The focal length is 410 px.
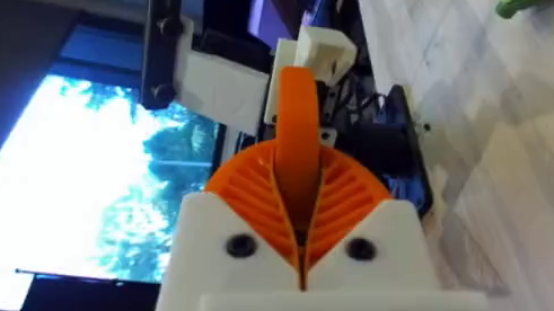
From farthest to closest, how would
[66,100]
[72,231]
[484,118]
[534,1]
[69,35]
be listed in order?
[69,35], [66,100], [72,231], [484,118], [534,1]

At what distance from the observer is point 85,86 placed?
10.831ft

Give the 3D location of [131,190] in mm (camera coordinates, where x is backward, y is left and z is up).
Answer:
(-2942, 1013, -246)

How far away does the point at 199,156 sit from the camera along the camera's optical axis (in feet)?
10.690

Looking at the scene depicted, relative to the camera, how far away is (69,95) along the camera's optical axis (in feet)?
10.560

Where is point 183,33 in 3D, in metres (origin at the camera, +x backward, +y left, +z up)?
(-0.377, 0.085, 0.112)

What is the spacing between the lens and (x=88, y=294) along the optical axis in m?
1.885

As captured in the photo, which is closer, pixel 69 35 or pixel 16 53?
pixel 16 53

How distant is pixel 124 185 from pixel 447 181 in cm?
282.8

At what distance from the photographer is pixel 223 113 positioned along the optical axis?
38.1 cm

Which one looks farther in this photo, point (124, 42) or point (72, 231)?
point (124, 42)

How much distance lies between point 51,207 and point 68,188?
16.5cm

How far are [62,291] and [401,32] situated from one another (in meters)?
1.858

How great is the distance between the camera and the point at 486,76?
36.9 centimetres

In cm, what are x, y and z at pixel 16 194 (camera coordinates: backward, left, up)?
(-267.4, 163.2, -24.2)

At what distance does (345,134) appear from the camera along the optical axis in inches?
18.74

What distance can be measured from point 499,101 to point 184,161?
9.825 ft

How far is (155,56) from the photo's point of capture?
0.377m

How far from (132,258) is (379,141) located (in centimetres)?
252.3

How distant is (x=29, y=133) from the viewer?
2.935 m

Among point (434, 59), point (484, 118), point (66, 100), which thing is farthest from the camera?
point (66, 100)

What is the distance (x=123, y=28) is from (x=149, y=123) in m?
1.089

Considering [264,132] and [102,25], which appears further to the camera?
[102,25]
